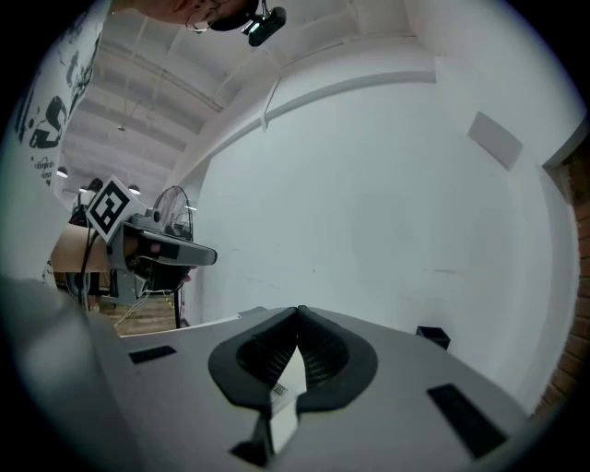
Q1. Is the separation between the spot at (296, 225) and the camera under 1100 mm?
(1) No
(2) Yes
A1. (2) Yes

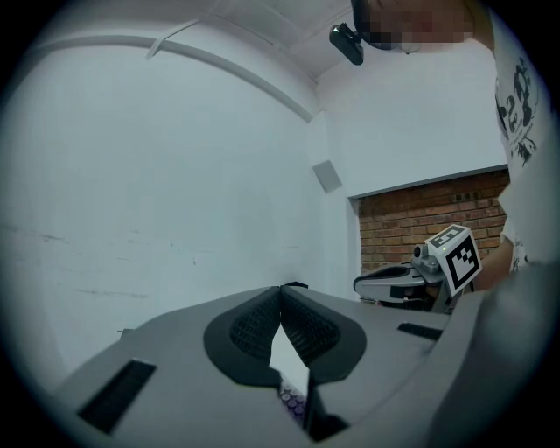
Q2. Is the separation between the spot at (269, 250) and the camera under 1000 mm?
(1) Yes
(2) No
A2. (1) Yes

